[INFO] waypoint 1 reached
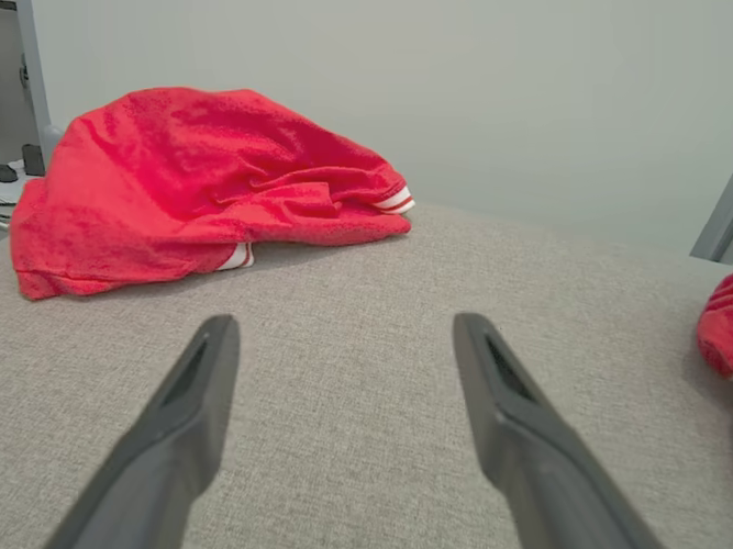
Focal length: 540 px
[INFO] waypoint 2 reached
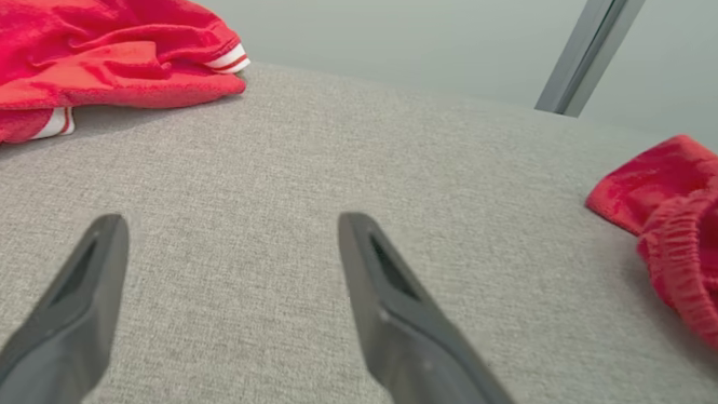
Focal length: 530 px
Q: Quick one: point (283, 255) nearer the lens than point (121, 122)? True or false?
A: True.
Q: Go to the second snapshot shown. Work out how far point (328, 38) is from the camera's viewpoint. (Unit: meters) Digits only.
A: 0.722
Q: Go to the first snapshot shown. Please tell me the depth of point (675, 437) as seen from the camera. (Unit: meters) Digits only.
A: 0.250
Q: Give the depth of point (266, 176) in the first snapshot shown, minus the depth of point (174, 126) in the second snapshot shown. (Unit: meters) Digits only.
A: 0.065
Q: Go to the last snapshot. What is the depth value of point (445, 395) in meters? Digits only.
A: 0.071
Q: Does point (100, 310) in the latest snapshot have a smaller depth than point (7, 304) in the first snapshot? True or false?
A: True.
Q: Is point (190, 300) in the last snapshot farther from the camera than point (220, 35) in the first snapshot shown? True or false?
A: False.
